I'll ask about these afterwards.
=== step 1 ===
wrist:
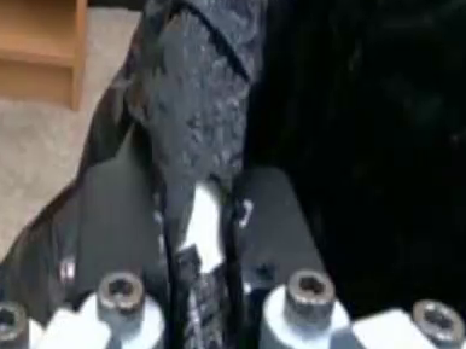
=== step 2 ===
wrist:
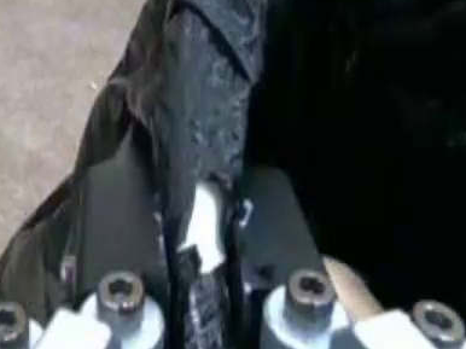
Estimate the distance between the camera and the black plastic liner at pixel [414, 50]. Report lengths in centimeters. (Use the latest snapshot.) 20.7 cm
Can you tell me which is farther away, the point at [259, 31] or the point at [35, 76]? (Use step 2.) The point at [35, 76]
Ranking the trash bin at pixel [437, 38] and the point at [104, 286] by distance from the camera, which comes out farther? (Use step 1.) The trash bin at pixel [437, 38]
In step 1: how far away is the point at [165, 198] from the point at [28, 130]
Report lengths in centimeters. 77.1 cm
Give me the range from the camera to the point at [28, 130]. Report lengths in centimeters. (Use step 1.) 82.1 cm
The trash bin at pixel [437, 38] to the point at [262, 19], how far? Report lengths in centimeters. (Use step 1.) 9.3 cm
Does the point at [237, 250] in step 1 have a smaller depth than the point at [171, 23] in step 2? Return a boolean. True
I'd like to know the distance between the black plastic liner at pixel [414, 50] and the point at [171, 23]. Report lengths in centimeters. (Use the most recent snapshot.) 10.8 cm
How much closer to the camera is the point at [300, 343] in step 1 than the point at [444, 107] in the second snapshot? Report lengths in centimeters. 12.9 cm
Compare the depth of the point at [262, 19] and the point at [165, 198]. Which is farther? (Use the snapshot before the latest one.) The point at [262, 19]
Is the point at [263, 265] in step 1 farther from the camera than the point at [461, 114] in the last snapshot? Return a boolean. False
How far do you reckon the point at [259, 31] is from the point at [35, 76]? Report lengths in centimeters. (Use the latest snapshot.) 65.8 cm
